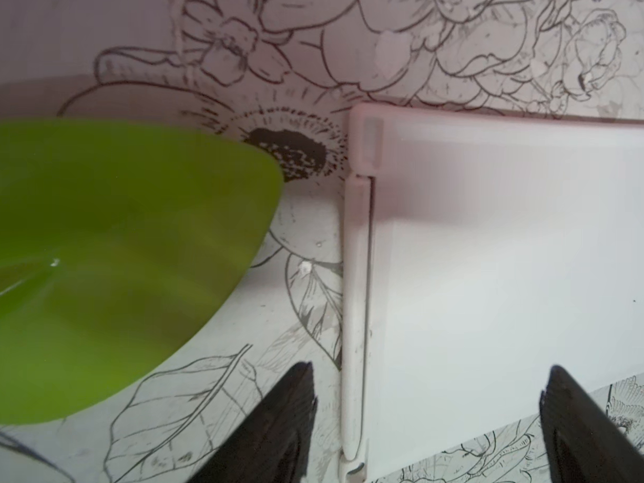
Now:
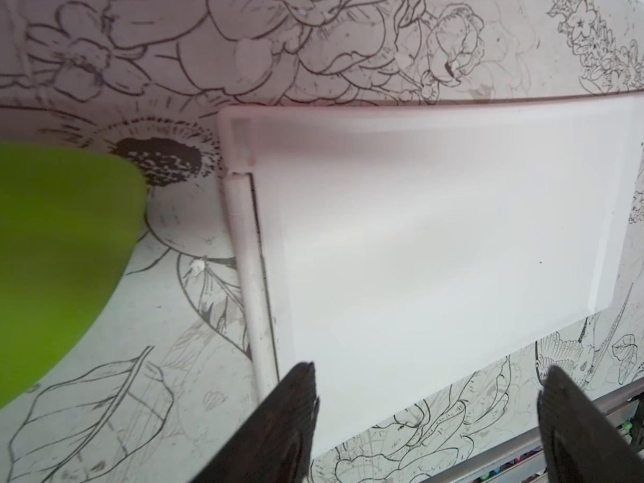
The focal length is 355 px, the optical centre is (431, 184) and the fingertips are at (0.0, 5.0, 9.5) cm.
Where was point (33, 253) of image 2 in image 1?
[166, 241]
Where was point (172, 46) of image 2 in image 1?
[317, 33]
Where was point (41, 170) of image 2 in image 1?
[186, 157]
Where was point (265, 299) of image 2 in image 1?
[365, 311]
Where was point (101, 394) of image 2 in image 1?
[198, 386]
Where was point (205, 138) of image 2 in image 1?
[333, 134]
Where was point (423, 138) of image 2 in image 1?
[547, 155]
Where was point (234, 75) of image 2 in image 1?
[371, 70]
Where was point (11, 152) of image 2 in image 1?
[162, 135]
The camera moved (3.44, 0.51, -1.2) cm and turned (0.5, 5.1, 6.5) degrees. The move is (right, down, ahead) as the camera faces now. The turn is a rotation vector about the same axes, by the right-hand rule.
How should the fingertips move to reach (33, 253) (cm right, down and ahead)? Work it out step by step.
Same point in image 1: (166, 241)
Lens distortion: small
Corrected for the turn = (166, 241) rotated by (-0.5, -5.1, -6.5) degrees = (122, 282)
Disparity in x = 122 - 33 = 89 px
Pixels from centre = 122 - 431 = -309 px
Depth = (focal length × move right - pixels from centre × move ahead) / disparity = (355 × 3.44 - (-309) × (-1.2)) / 89 = (1221.2 - 370.8) / 89 = 850.4 / 89 = 9.6 cm
Right of the camera = (x - centre x) × depth / focal length = (33 - 431) × 9.6 / 355 = -10.8 cm
Down from the camera = (y - centre y) × depth / focal length = (253 - 184) × 9.6 / 355 = 1.9 cm
Offset = (right, down, depth) - fingertips = (-10.8, 1.9, 9.6) - (0.0, 5.0, 9.5) = (-10.8, -3.1, 0.1) cm
Between the fingers? no
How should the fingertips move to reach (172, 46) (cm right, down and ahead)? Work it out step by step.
Same point in image 1: (317, 33)
Lens distortion: small
Corrected for the turn = (317, 33) rotated by (-0.5, -5.1, -6.5) degrees = (265, 47)
Disparity in x = 265 - 172 = 93 px
Pixels from centre = 265 - 431 = -166 px
Depth = (focal length × move right - pixels from centre × move ahead) / disparity = (355 × 3.44 - (-166) × (-1.2)) / 93 = (1221.2 - 199.2) / 93 = 1022 / 93 = 11.0 cm
Right of the camera ≈ -8.0 cm
Down from the camera ≈ -4.0 cm
Offset = (right, down, depth) - fingertips = (-8.0, -4.0, 11.0) - (0.0, 5.0, 9.5) = (-8.0, -9.0, 1.5) cm
Between the fingers? no
